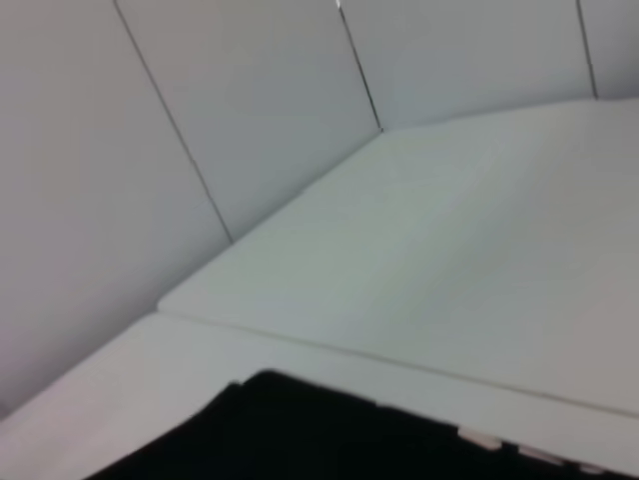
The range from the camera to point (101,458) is 566 millimetres.
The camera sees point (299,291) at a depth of 713 millimetres.
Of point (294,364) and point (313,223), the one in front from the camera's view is point (294,364).
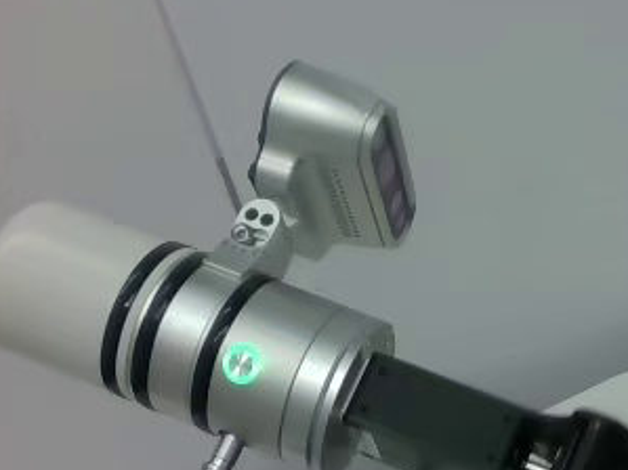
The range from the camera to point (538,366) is 864 millimetres.
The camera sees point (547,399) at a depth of 868 millimetres.
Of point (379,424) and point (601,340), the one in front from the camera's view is point (379,424).
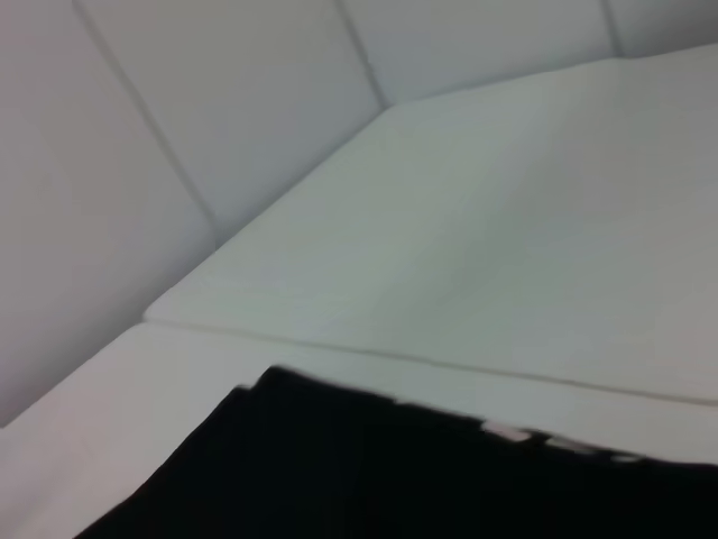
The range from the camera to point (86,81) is 819 millimetres.
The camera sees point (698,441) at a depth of 356 millimetres.
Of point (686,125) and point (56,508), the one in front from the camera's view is point (56,508).
